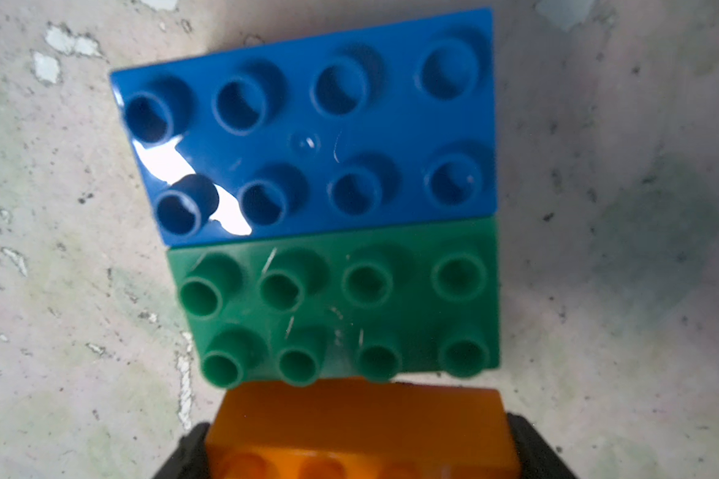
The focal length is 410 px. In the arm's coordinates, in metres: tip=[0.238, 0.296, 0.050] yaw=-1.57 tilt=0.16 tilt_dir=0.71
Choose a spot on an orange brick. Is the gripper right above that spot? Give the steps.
Orange brick: pixel (359, 414)
Spot straight below the gripper: (351, 435)
Error right in the image ≈ 0.002 m
Error up in the image ≈ 0.012 m
Image right, in the arm's axes = (cos(yaw), sin(yaw)) = (cos(-1.57), sin(-1.57)) = (0.001, -1.000)
Image up, in the arm's axes = (-sin(yaw), cos(yaw)) = (1.000, 0.001)
Move = error right × image right + error up × image up = 0.002 × (0.001, -1.000) + 0.012 × (1.000, 0.001) = (0.012, -0.002) m
Target = tip + move = (0.238, 0.296) + (0.012, -0.002) = (0.250, 0.294) m
Distance to move = √(0.012² + (-0.002)²) = 0.012 m
Lined up (within 0.02 m)? 0.012 < 0.02, so yes
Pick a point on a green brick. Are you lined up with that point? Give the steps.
Green brick: pixel (341, 304)
Spot straight below the gripper: (351, 435)
Error right in the image ≈ -0.002 m
Error up in the image ≈ 0.035 m
Image right, in the arm's axes = (cos(yaw), sin(yaw)) = (cos(-1.57), sin(-1.57)) = (0.001, -1.000)
Image up, in the arm's axes = (-sin(yaw), cos(yaw)) = (1.000, 0.001)
Move = error right × image right + error up × image up = -0.002 × (0.001, -1.000) + 0.035 × (1.000, 0.001) = (0.035, 0.002) m
Target = tip + move = (0.238, 0.296) + (0.035, 0.002) = (0.273, 0.298) m
Distance to move = √(0.035² + 0.002²) = 0.035 m
Lined up (within 0.02 m)? 0.035 ≥ 0.02, so no
